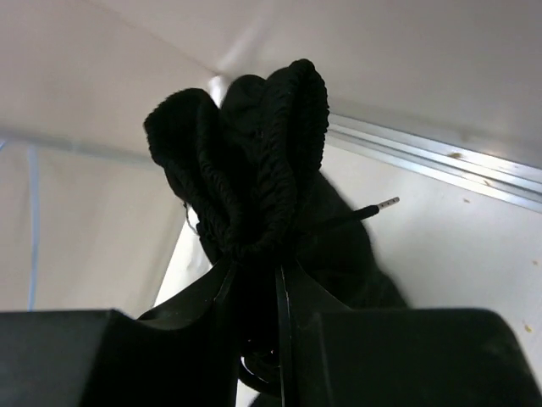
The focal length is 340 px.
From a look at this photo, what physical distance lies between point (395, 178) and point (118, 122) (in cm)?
43.1

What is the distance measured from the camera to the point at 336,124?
1.677 feet

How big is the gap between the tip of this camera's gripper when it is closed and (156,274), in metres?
0.624

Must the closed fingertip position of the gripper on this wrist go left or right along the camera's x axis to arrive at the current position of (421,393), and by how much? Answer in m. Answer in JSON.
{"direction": "right", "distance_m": 0.018}

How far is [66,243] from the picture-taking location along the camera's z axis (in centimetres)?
55.4

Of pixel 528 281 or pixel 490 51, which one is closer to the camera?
pixel 490 51

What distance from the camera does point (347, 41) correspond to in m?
0.274

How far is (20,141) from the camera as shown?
45.4 centimetres

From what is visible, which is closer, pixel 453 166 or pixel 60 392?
pixel 60 392

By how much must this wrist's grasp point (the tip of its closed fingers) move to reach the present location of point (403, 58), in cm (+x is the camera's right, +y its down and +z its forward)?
(10.7, -13.4, 10.9)

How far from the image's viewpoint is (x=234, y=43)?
1.361 feet

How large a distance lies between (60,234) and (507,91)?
612 mm

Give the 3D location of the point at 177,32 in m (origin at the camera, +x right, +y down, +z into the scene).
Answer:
(-0.135, -0.245, 0.471)

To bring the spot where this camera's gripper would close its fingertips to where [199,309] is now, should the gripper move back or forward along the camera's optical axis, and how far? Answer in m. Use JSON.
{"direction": "back", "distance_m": 0.071}

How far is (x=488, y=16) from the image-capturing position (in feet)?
0.596

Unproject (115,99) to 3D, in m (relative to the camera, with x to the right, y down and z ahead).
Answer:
(-0.245, -0.166, 0.518)

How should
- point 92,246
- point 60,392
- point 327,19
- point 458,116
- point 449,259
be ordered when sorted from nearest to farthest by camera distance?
1. point 60,392
2. point 327,19
3. point 458,116
4. point 449,259
5. point 92,246

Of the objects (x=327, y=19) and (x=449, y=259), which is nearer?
(x=327, y=19)

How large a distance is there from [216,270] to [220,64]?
533mm

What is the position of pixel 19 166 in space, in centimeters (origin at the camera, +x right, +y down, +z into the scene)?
(-35.6, -5.5, 46.6)

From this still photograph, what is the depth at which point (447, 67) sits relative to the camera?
24.4cm

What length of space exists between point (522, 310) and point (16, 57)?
0.649 meters

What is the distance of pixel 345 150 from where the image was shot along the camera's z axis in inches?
19.25

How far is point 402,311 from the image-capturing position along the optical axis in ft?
0.112

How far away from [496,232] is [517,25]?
0.241 metres

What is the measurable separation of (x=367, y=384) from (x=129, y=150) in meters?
0.600

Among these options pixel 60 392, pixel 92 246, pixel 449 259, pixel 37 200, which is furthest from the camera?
pixel 92 246
